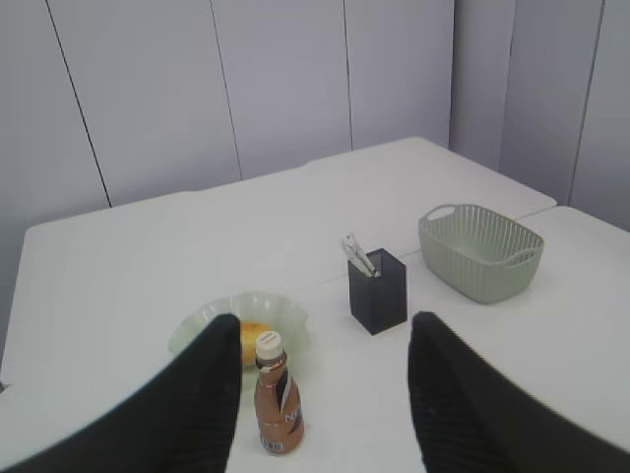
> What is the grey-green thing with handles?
A basket
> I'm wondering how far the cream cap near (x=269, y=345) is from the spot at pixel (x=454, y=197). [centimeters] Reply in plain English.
I get 75.3 centimetres.
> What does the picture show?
A robot gripper reaches over a white table holding a brown bottle with a pale cap, a pale green bowl with something orange-yellow in it, a black container and a grey-green basket.
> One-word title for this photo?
Tabletop
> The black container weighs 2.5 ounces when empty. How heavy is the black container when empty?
2.5 ounces
